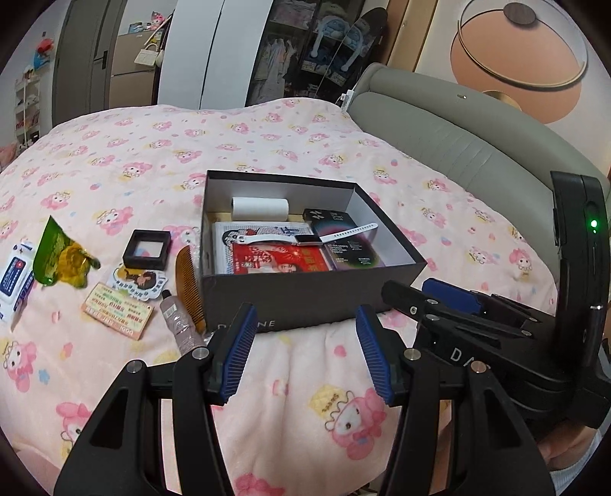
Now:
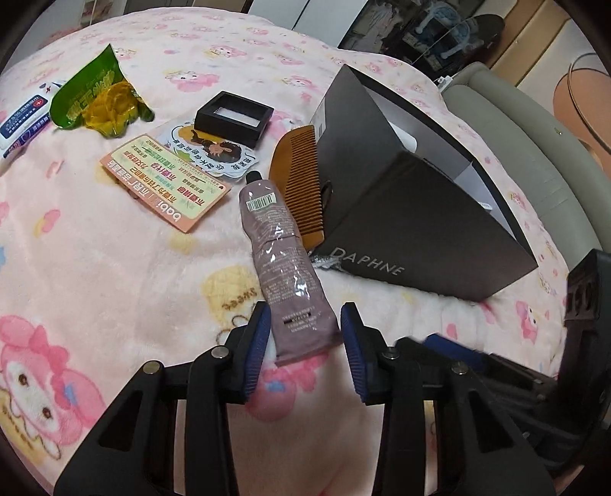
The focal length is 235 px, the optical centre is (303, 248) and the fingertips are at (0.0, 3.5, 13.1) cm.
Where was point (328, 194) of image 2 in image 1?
[201, 296]
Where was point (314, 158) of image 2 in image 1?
[192, 272]
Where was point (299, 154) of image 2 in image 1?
[185, 270]
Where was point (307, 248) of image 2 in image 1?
[200, 331]
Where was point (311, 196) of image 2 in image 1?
[195, 298]
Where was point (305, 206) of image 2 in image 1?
[193, 306]
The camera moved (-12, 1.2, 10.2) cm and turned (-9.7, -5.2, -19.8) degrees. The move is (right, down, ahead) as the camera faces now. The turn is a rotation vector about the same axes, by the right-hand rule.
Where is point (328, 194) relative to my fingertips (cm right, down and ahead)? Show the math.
In image 1: (201, 296)
Lens distortion: too large to triangulate
Depth by eye ≈ 16.9 cm
Right of the camera = (x − centre x) × depth ÷ focal length = (328 − 303) × 16.9 ÷ 235 = 1.8 cm
Down from the camera = (y − centre y) × depth ÷ focal length = (194 − 248) × 16.9 ÷ 235 = -3.9 cm
Offset = (right, down, depth) − fingertips = (1.8, -3.9, 16.9) − (0.0, 3.5, 13.1) = (1.8, -7.4, 3.8) cm
Would the fingertips close on that exact spot? no
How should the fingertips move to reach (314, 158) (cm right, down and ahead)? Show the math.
In image 1: (192, 272)
Lens distortion: too large to triangulate
Depth by eye ≈ 18.2 cm
Right of the camera ≈ 0.9 cm
Down from the camera ≈ -7.4 cm
Offset = (right, down, depth) − fingertips = (0.9, -7.4, 18.2) − (0.0, 3.5, 13.1) = (0.9, -10.9, 5.1) cm
Would the fingertips close on that exact spot? no
